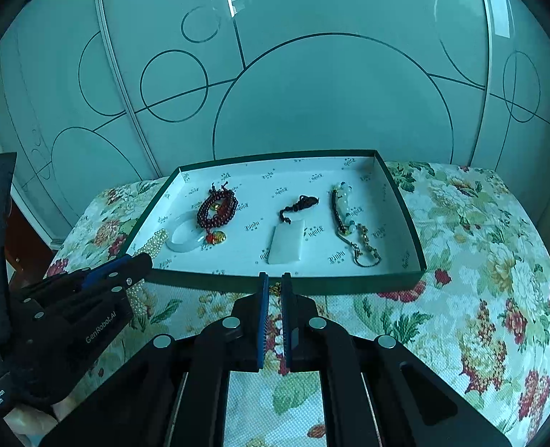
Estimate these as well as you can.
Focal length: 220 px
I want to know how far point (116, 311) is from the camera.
Approx. 8.5 cm.
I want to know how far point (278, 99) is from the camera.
Approx. 33.5 cm.
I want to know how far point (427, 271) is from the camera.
Approx. 18.8 cm.
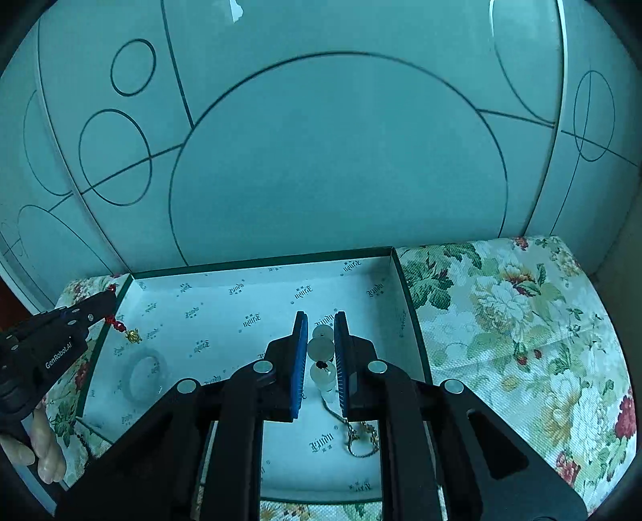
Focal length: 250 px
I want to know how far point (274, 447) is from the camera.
Approx. 14.7 cm.
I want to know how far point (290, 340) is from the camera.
Approx. 9.7 cm.
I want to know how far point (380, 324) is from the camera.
Approx. 21.5 cm.
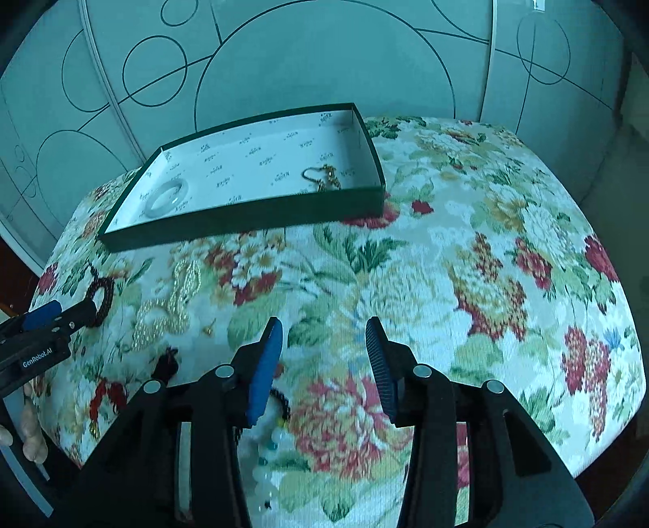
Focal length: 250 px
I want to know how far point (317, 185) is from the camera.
Approx. 25.2 cm.
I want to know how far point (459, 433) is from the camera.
Approx. 11.1 cm.
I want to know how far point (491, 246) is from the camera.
Approx. 18.8 cm.
